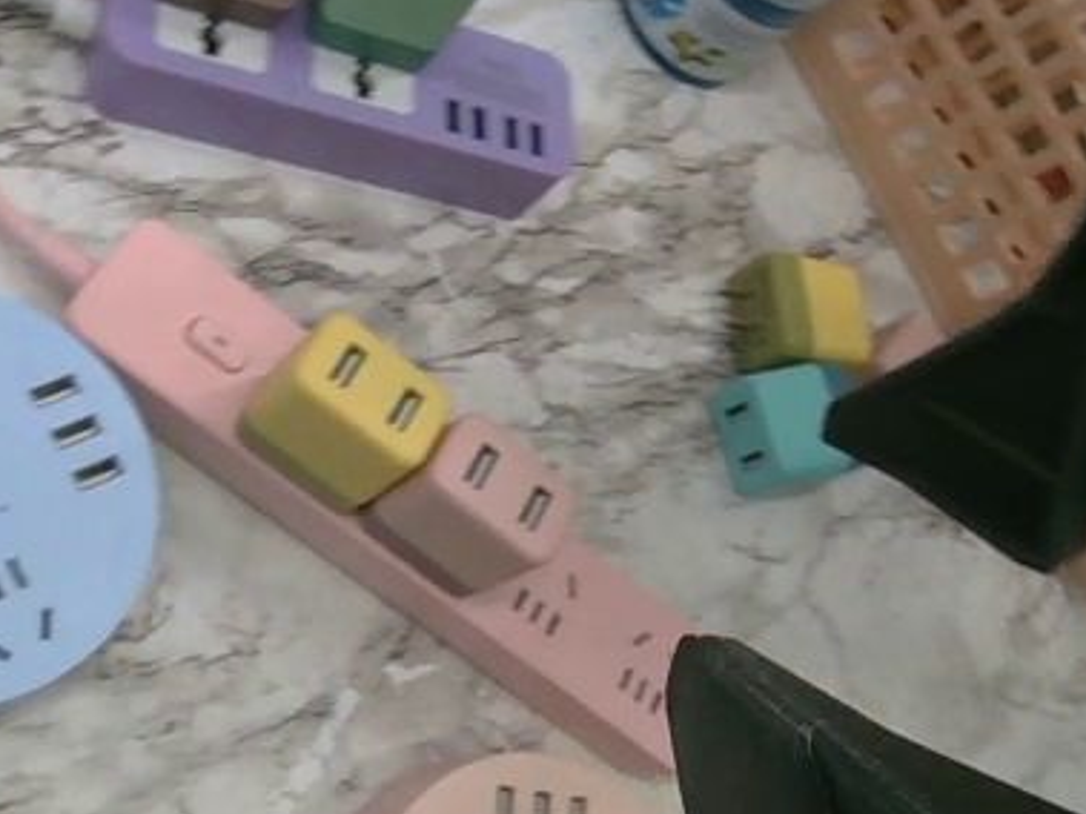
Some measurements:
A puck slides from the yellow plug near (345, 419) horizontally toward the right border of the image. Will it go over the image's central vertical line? Yes.
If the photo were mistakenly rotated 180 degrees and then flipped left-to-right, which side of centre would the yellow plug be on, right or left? Left.
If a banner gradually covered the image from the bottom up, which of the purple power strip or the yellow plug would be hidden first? The yellow plug.
